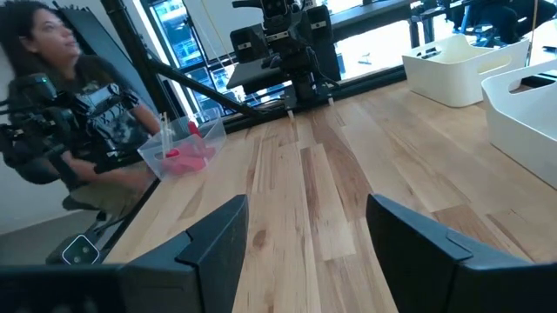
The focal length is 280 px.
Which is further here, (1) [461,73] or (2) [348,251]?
(1) [461,73]

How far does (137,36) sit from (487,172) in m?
0.73

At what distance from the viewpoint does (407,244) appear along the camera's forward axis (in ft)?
0.25

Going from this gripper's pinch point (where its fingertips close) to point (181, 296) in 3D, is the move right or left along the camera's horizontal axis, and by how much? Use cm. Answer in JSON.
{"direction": "left", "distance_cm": 3.0}

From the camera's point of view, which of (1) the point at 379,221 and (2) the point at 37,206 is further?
(2) the point at 37,206

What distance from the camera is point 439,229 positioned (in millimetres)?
75

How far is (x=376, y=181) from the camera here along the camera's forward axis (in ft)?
1.26

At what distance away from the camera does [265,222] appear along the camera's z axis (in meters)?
0.38

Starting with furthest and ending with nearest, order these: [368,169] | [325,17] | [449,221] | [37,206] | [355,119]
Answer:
[37,206] → [355,119] → [325,17] → [368,169] → [449,221]

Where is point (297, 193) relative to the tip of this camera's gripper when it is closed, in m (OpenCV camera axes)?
(0.008, 0.035, 0.308)

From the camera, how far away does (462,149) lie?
38.6 centimetres

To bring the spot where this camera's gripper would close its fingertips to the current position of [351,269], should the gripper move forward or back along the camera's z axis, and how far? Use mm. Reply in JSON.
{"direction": "forward", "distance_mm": 164}

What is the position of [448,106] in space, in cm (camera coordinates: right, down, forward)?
(29.9, -9.2, 51.0)

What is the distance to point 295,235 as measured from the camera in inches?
13.43

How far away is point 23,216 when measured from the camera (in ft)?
9.51

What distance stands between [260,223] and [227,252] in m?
0.31

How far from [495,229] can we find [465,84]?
0.986 feet

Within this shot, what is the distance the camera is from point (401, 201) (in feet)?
1.10

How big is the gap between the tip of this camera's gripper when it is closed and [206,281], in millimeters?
53

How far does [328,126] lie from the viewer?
1.968ft

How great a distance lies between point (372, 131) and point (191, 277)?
1.641 ft

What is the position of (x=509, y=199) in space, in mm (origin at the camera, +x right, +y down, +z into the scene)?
(234, 44, 289)

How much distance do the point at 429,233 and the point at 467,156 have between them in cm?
36.5

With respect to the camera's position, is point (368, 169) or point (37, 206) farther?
point (37, 206)

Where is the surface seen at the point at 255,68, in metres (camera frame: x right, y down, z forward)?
(-0.122, -0.375, 1.185)

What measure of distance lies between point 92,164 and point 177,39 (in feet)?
9.68

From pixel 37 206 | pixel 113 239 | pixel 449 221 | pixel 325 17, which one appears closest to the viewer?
pixel 449 221
